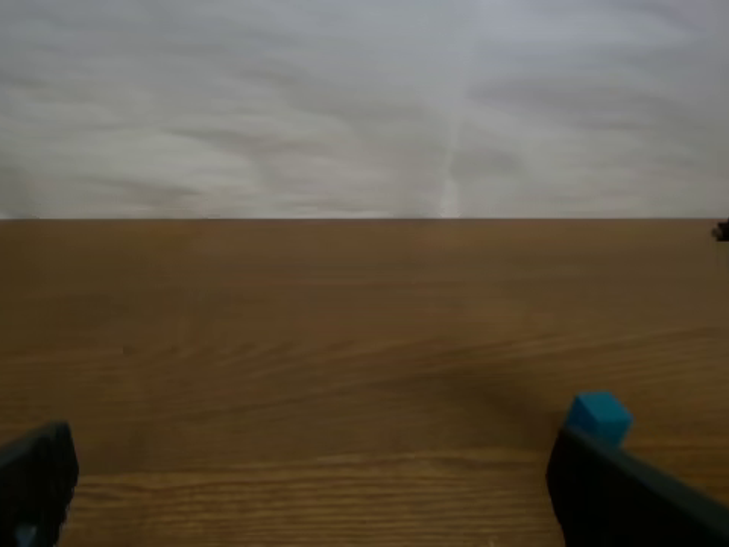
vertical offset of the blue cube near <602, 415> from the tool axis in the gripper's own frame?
The gripper should go 15.1 centimeters down.
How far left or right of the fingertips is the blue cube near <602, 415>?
That's 18.2 centimeters to the right.
